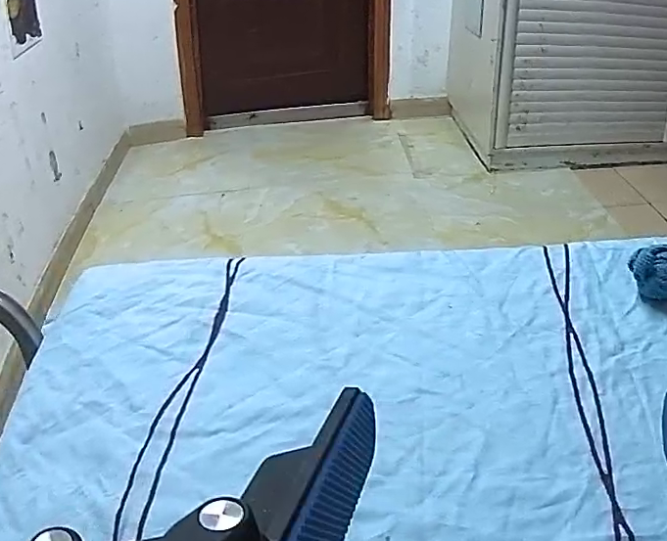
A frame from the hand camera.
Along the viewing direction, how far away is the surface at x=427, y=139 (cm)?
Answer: I'd estimate 235.5 cm.
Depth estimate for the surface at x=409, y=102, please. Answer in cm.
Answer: 256.6 cm from the camera.
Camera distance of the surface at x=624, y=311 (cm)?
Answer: I'd estimate 31.9 cm.
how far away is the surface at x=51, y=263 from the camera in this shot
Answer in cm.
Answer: The surface at x=51, y=263 sits about 167.5 cm away.
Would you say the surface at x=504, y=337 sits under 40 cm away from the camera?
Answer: yes
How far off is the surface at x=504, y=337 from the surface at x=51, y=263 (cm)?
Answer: Estimated: 166.3 cm.
